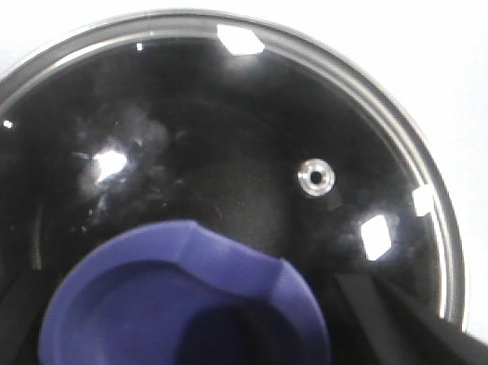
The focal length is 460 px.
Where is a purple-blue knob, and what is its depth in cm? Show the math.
Location: (186, 334)
Endpoints: (40, 332), (327, 332)
Span in pixels = 327 − 40 = 287 px
Actual span ≈ 5.3 cm
Distance = focal length × actual span / span in pixels = 460 × 5.3 / 287 = 8.5 cm
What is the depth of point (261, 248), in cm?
21.0
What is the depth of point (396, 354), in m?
0.08
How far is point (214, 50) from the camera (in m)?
0.15
